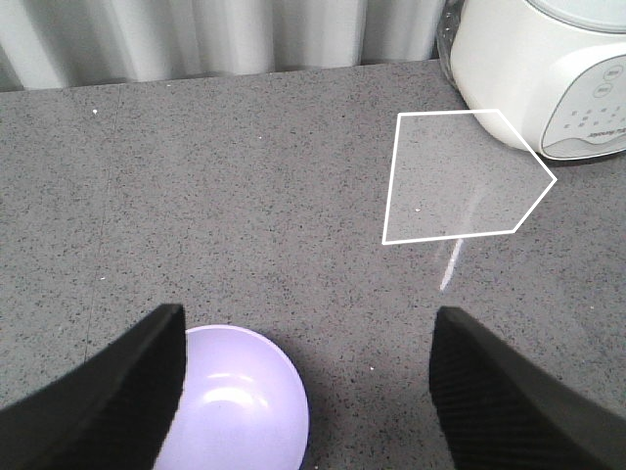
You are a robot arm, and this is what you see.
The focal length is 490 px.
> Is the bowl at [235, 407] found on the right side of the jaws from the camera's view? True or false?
false
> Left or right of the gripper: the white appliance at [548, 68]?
right
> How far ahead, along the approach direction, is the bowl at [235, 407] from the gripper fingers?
approx. 193 millimetres
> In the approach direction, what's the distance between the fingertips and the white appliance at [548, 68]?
approx. 359 millimetres
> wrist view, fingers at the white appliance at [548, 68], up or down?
up
